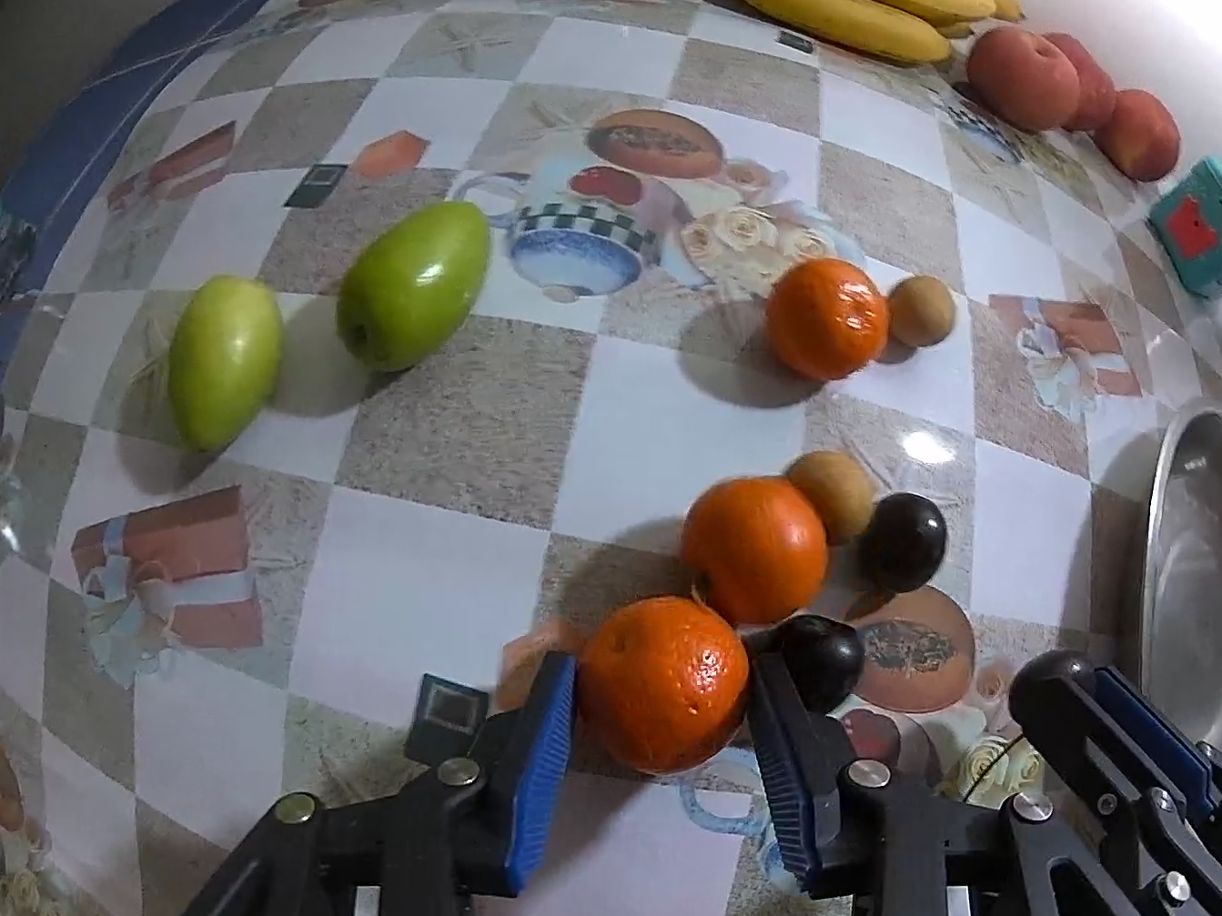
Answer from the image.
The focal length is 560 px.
To slide the orange seen at (663, 669) away from the green fruit seen at (406, 296), which way should I push it, right or left, from the camera's view?
a. left
b. right
b

To push the orange seen at (663, 669) toward the green fruit seen at (406, 296), should I put my hand on the left or right side of the orange seen at (663, 669), as seen from the camera?
a. right
b. left
a

Suppose the robot wants the small brown fruit seen at (835, 484) dead centre in its view. Should it rotate the camera right or left?
a. right
b. left
a

A caption banner slides in from one edge of the photo. From which edge, top or bottom, must it come to cover the orange seen at (663, 669) before the green fruit seen at (406, 296)?
a. top
b. bottom
b

With the camera turning leftward, would whatever is at the centre of the current view leave the shot earlier or later than the small brown fruit seen at (835, 484)?
a. later
b. earlier
a

